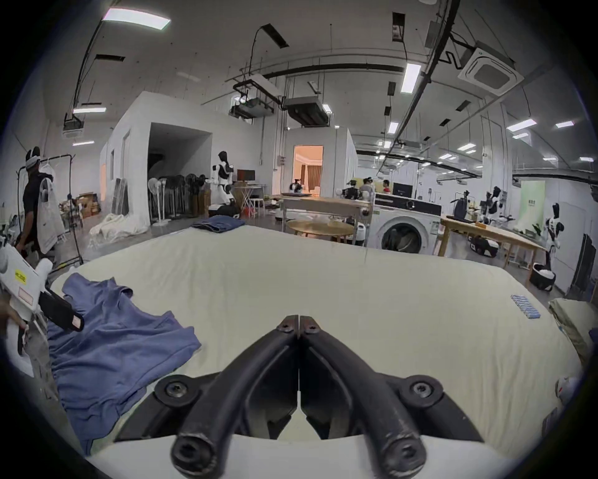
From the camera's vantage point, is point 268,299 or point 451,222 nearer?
point 268,299

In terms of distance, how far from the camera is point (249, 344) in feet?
0.967

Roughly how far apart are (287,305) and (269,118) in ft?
21.208

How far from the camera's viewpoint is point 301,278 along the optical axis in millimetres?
548

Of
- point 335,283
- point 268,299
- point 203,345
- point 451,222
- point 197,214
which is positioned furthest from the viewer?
point 197,214

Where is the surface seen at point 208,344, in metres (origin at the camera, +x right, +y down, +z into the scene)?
(-0.174, 0.202, 0.275)

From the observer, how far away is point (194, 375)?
20.6 cm

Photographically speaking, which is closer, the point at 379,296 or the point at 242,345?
the point at 242,345

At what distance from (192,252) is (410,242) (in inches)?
58.68

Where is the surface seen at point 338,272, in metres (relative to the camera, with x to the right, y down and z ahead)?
(0.137, 0.112, 0.600)

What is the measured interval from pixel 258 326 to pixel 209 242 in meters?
0.569

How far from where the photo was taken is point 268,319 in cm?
36.4

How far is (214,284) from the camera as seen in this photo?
47.0 cm

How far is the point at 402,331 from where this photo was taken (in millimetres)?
324

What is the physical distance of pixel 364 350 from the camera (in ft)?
0.939

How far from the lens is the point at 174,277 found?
46.9 cm

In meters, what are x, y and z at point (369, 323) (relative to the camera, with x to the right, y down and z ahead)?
(0.162, 0.192, 0.360)

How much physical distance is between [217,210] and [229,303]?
3558 mm

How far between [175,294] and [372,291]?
56.8 centimetres

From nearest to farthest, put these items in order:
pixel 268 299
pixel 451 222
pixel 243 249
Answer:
1. pixel 268 299
2. pixel 243 249
3. pixel 451 222

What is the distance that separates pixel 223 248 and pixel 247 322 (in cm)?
45.3

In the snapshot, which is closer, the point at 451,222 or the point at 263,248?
the point at 263,248

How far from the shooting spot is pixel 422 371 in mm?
215
